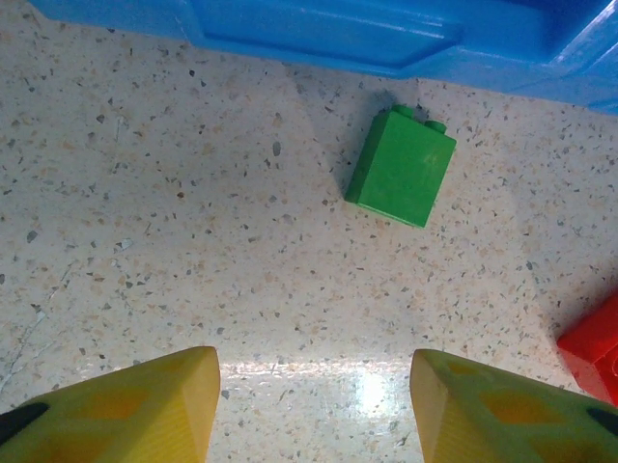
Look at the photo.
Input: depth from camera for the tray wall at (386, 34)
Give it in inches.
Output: Roughly 4.1 in
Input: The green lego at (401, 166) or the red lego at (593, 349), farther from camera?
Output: The red lego
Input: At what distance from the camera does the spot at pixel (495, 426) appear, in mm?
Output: Roughly 57 mm
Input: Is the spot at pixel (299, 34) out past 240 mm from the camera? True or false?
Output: False
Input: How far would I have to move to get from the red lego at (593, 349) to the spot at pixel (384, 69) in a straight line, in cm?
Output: Roughly 16.3 cm
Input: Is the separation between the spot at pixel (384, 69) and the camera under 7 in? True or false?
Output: True
